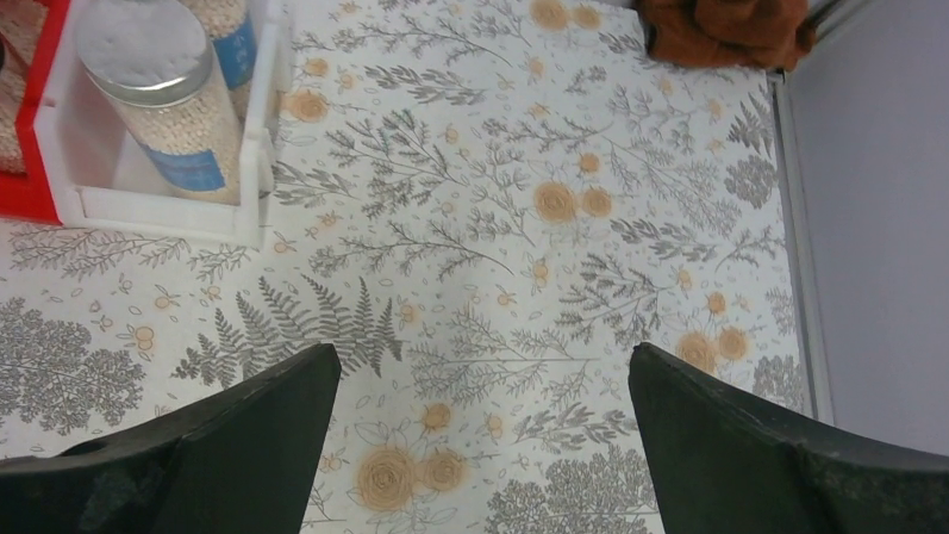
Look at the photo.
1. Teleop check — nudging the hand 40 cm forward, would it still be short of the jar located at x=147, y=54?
Nope
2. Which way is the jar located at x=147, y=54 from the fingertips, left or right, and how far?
Left by 16.1 cm
